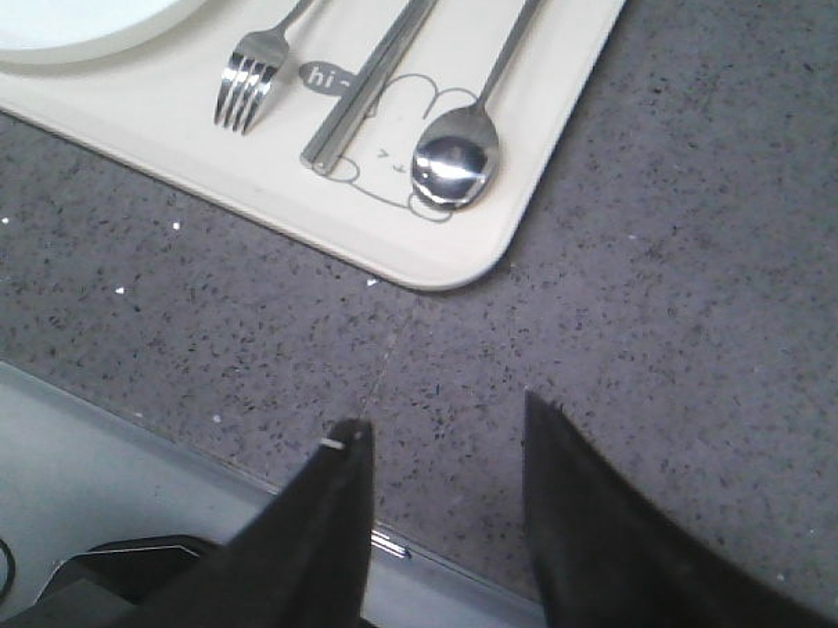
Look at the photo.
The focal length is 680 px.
If you rotated this photo by 180 degrees, would the fork @ column 259, row 53 be the lower of the two, compared with the spoon @ column 457, row 155?
[A] yes
[B] no
-> A
Would denying that the fork @ column 259, row 53 is to the right of the spoon @ column 457, row 155 be a mistake?
[A] no
[B] yes
-> A
Because of the white plate @ column 65, row 11, which side of the frame is the safe lane, left or right?
[A] right
[B] left
-> A
If the fork @ column 259, row 53 started tipping sideways toward the spoon @ column 457, row 155, which side of the fork @ column 259, row 53, left or right as the camera sees it, would need a brace?
[A] right
[B] left
-> A
